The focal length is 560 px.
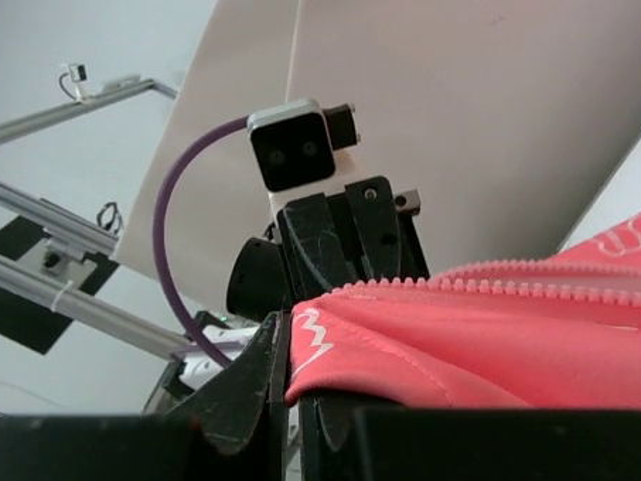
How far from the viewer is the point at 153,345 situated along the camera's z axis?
790 millimetres

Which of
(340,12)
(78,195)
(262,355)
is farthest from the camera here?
(78,195)

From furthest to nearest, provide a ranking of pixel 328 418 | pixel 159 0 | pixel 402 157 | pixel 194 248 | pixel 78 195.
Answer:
1. pixel 78 195
2. pixel 159 0
3. pixel 194 248
4. pixel 402 157
5. pixel 328 418

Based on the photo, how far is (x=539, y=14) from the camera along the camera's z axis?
0.666m

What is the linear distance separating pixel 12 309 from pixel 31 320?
35 millimetres

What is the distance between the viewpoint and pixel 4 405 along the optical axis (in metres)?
2.853

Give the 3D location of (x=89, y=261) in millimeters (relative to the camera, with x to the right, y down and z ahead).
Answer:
(-405, 36, 959)

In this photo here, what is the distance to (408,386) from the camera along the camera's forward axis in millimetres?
88

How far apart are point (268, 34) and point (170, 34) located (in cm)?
129.1

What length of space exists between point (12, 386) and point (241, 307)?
2.972 metres

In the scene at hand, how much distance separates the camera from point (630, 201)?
0.578 metres

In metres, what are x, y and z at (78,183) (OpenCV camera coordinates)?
(-0.963, -0.228, 2.172)

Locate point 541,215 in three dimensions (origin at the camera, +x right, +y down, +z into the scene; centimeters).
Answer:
(30.6, -3.4, 78.9)

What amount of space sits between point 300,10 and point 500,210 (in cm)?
37.9

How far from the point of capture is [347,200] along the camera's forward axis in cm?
28.3

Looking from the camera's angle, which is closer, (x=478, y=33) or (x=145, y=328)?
(x=478, y=33)

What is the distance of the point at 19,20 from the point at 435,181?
1824mm

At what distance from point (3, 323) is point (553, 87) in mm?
834

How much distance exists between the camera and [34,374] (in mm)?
2747

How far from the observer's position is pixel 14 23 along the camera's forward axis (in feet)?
6.337

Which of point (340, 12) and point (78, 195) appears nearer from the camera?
point (340, 12)

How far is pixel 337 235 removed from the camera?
0.882 ft
